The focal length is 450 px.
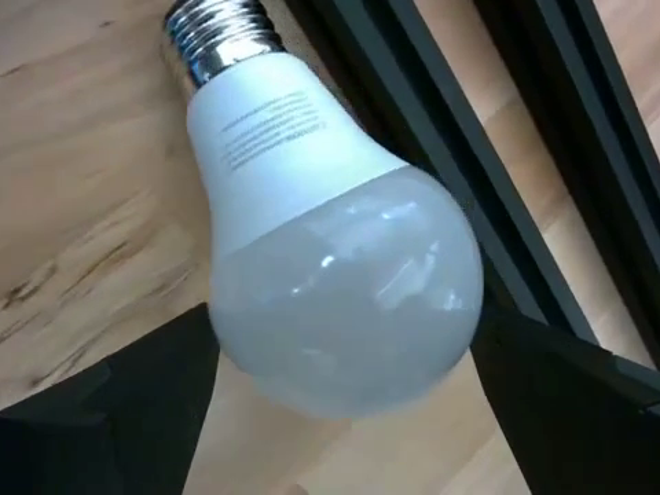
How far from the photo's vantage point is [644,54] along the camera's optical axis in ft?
0.561

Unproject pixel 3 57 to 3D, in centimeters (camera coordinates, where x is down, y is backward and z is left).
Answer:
(-4.5, -10.4, 7.7)

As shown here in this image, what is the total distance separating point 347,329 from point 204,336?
0.031 meters

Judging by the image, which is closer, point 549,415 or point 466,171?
point 549,415

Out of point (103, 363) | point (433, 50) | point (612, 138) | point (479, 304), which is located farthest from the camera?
point (612, 138)

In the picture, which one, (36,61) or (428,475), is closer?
(36,61)

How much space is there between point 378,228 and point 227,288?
3.2 centimetres

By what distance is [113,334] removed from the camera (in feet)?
0.387

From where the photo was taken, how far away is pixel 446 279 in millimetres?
88

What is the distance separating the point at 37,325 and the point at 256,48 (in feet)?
0.285

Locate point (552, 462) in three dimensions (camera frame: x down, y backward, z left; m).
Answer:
(0.037, -0.080, -0.039)

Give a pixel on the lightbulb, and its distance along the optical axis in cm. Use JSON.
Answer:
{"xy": [326, 248], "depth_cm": 8.2}

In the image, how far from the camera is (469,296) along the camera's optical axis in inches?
3.62

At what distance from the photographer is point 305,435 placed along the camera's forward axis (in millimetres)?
140

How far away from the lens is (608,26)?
163 millimetres

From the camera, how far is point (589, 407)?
0.070 meters

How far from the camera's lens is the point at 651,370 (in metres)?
0.073
